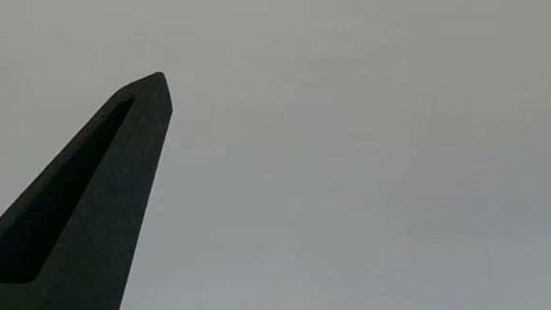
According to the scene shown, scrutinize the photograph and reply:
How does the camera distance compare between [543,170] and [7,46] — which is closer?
[543,170]

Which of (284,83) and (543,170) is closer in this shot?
(543,170)

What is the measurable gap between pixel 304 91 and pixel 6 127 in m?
0.214

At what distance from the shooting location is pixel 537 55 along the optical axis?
0.491m

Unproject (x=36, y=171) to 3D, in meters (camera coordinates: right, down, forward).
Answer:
(-0.154, 0.010, 0.428)

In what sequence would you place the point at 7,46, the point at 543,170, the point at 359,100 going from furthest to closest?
the point at 7,46 > the point at 359,100 > the point at 543,170

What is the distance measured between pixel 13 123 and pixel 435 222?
0.302 m

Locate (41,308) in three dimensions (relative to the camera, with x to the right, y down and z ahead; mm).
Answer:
(-27, 18, 77)

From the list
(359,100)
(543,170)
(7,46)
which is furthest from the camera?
(7,46)

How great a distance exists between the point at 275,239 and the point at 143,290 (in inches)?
3.08

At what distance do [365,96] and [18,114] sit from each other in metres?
0.252

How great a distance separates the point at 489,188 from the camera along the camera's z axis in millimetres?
392

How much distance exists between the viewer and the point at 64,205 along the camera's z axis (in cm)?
9.6

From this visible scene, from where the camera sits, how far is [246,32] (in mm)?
535

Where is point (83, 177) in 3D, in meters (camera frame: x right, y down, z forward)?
(-0.029, 0.003, 0.100)

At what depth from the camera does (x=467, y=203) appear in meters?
0.384

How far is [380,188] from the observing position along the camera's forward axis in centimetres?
39.8

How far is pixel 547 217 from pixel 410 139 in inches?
4.17

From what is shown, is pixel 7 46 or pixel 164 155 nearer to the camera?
pixel 164 155

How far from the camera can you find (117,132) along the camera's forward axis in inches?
4.18

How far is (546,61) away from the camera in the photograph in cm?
48.4

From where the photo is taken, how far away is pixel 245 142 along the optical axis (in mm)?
436

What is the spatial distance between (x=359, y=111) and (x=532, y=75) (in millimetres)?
147
